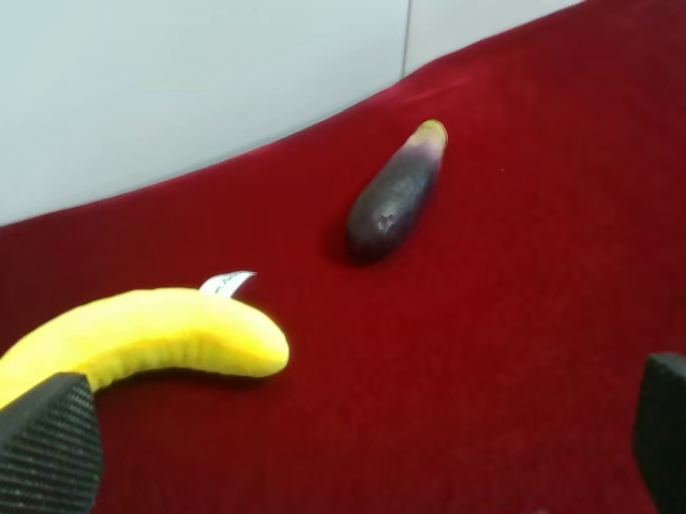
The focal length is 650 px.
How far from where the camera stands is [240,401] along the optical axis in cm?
38.3

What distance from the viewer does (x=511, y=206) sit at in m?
0.50

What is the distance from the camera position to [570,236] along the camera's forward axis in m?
0.48

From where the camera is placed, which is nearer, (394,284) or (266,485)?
(266,485)

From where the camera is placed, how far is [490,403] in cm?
38.7

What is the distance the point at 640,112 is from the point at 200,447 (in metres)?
0.46

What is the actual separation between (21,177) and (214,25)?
0.17 meters

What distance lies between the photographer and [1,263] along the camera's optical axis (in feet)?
1.47

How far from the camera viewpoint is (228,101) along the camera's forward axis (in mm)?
530

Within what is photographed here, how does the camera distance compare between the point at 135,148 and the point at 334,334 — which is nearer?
the point at 334,334

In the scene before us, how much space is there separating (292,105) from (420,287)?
0.726ft

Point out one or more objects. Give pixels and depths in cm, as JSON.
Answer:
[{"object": "yellow plush banana", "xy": [150, 338], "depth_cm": 36.6}]

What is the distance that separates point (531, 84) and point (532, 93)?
0.01 meters

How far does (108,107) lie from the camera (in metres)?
0.47

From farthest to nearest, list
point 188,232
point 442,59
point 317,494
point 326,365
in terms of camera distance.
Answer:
point 442,59 → point 188,232 → point 326,365 → point 317,494

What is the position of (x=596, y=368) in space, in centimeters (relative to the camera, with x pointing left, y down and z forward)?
(-15.4, 6.8, 40.4)

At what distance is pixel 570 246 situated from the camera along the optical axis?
0.47 metres

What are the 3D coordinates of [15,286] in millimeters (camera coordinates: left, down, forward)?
(218, 18, 435)
